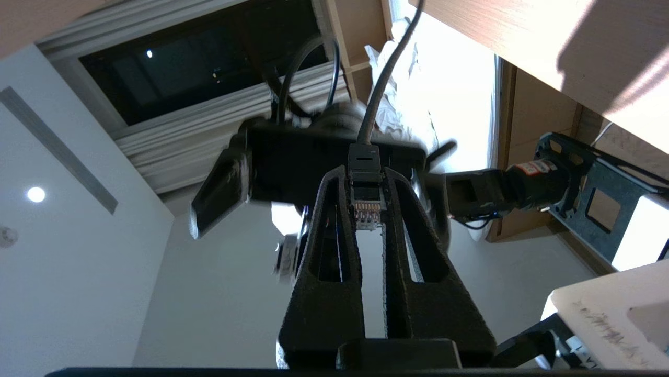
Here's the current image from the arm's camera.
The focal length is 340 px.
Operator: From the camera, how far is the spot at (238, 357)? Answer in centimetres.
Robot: The depth is 207.0 cm.
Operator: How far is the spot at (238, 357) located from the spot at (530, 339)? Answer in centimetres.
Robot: 211.1 cm
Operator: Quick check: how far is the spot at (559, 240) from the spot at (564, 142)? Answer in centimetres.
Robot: Just about 202.3 cm.
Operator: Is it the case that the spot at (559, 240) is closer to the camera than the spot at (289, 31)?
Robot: Yes.
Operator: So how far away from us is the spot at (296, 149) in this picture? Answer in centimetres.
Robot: Its depth is about 22.3 cm.
